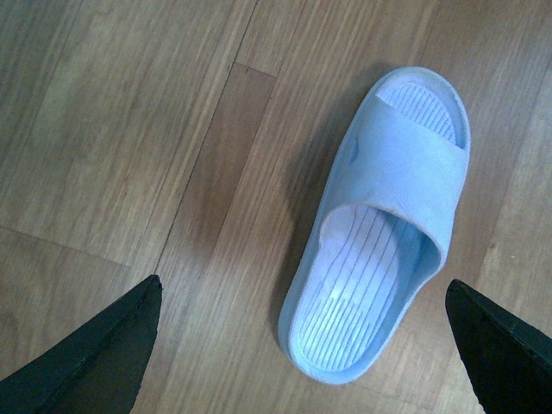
1. Please determine how far apart the slipper at [379, 224] and the point at [529, 153] are. Answer in mm.
150mm
2. For this image, determine the depth of the slipper at [379, 224]. Answer in mm.
260mm
3. From where this photo was taken, how far away is the point at [100, 21]? Answer in mm.
258mm
4. So how far away from us is the point at [399, 310] in this picture? Answer in mm.
252mm
